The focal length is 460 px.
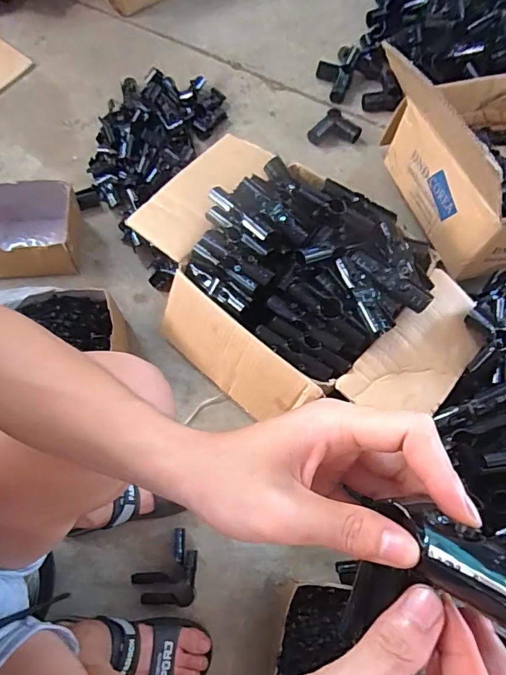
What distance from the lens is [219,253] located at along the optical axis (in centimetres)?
73.1

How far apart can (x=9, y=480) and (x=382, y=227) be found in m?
0.642

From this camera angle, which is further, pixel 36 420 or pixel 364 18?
pixel 364 18

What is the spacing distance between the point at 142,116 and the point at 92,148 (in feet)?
0.411

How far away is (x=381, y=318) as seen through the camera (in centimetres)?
67.8

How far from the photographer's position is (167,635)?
60.2cm

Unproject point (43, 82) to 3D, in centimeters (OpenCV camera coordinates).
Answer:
(-49.7, -59.0, 113.6)

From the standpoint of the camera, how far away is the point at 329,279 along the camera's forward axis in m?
0.711

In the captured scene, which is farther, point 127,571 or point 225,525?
point 127,571

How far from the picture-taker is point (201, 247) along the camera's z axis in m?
0.747

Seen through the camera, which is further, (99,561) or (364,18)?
(364,18)

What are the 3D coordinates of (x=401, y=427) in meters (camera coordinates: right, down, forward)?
(0.066, 0.041, 0.206)

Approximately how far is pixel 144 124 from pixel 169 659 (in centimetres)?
98.8

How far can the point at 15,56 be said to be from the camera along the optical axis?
115.3 cm

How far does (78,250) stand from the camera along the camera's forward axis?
899mm

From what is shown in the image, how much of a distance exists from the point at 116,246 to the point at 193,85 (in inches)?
16.35

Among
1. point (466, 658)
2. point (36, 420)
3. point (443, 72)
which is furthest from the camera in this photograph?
point (443, 72)

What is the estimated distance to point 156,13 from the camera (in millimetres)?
1202

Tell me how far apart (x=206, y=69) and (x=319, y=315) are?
788mm

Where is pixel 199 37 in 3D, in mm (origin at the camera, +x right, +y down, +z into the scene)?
(-129, -687, 1159)

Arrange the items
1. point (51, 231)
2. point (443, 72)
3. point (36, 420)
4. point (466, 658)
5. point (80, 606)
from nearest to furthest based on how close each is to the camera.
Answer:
point (466, 658) → point (36, 420) → point (80, 606) → point (51, 231) → point (443, 72)

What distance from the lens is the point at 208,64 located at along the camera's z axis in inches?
45.72

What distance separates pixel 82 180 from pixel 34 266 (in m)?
0.234
